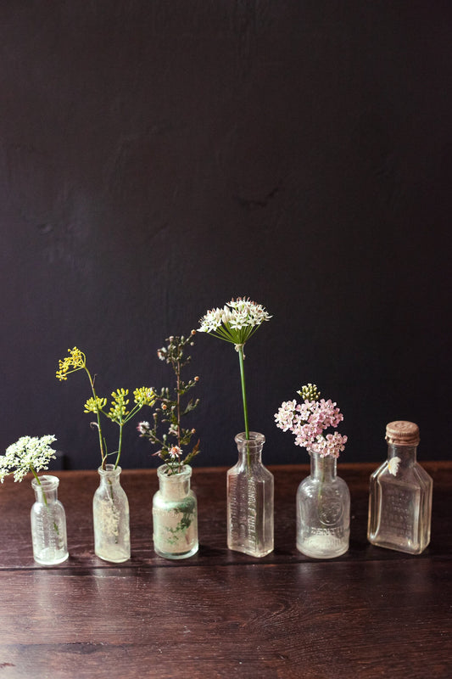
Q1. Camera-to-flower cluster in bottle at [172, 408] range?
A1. 815 millimeters.

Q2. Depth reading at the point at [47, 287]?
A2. 967 millimeters.

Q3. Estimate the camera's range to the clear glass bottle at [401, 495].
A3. 811 millimeters.

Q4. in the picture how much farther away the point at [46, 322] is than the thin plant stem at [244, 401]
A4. 179 millimeters.

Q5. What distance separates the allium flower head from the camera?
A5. 785 millimeters.

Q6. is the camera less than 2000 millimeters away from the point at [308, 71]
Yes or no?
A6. Yes.

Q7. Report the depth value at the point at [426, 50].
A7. 934 millimeters.

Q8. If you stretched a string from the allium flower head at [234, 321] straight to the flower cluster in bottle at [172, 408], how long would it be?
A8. 92 millimeters.

